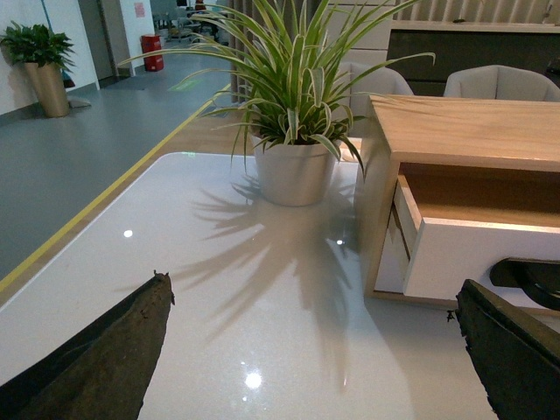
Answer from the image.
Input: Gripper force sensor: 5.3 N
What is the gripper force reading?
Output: 5.3 N
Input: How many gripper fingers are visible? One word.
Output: Two
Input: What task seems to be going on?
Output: Opening or closing a drawer
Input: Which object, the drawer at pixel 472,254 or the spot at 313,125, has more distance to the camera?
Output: the spot at 313,125
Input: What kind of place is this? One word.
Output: Office
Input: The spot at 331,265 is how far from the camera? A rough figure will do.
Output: 53 centimetres
